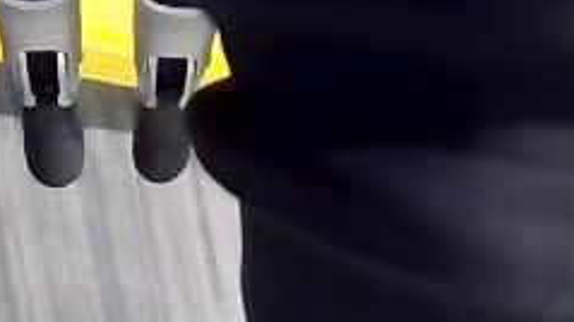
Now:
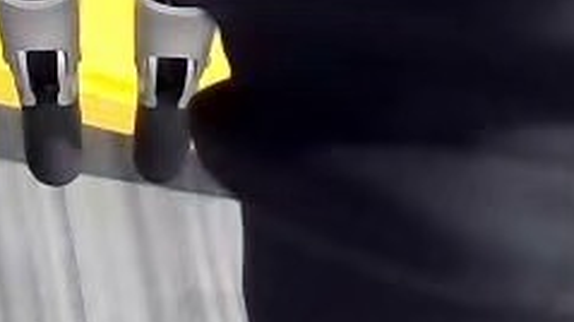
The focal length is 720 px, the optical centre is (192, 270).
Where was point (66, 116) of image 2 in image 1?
on the gripper
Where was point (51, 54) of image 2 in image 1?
on the gripper
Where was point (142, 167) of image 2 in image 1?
on the gripper
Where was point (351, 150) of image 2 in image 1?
on the gripper
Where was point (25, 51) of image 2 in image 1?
on the gripper
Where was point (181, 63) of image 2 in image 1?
on the gripper
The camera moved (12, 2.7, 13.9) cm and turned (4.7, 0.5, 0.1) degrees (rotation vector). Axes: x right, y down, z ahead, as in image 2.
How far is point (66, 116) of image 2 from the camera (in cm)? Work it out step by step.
Match in image 1: it moves with the camera, so can't triangulate
Estimated depth: about 18.4 cm
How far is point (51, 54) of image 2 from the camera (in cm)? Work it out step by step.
Match in image 1: it moves with the camera, so can't triangulate
Estimated depth: about 15.9 cm
